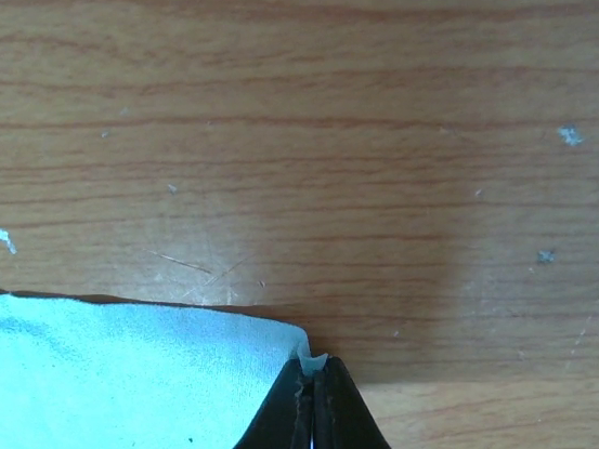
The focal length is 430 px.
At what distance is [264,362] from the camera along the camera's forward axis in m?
0.10

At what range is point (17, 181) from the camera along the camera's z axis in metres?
0.09

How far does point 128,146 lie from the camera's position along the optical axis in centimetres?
8.2

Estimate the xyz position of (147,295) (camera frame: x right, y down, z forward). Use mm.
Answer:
(-34, 16, 94)

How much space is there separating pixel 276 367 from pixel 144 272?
0.04 meters

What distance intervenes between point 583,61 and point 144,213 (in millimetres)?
84

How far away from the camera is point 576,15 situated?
0.07 m

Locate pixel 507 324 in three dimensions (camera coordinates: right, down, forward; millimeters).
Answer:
(43, 21, 87)

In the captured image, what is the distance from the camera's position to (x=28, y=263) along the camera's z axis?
0.10 metres

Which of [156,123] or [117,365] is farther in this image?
[117,365]

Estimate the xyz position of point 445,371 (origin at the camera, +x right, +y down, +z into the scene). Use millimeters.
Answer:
(33, 33, 93)

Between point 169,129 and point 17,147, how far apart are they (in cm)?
3.2

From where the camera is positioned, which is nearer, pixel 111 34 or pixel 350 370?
pixel 111 34

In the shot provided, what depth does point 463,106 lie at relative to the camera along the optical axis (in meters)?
0.07

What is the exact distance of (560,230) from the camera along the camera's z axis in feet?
0.26

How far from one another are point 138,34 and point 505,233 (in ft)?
0.25

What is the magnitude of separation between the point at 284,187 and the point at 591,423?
0.09m

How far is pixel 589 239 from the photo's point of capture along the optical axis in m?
0.08

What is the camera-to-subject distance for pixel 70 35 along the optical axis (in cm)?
7.6

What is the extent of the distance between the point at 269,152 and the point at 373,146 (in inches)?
0.76

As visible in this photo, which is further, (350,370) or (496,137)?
(350,370)
